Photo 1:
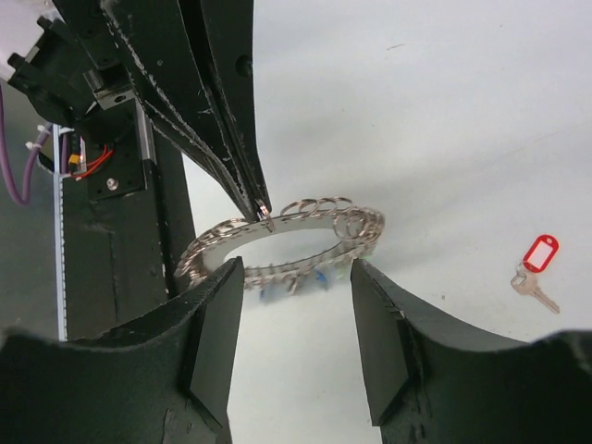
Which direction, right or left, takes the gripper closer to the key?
right
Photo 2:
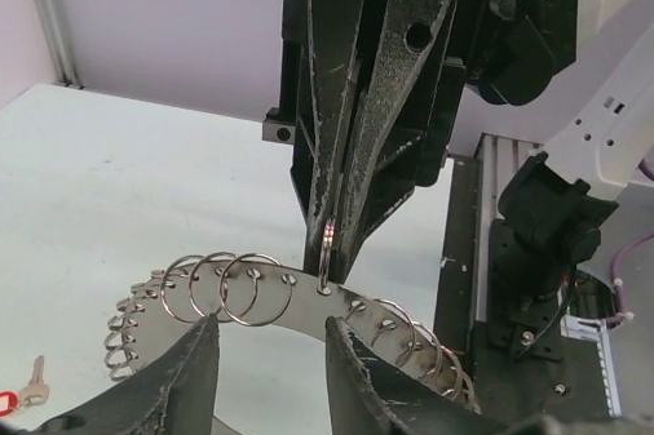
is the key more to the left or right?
left
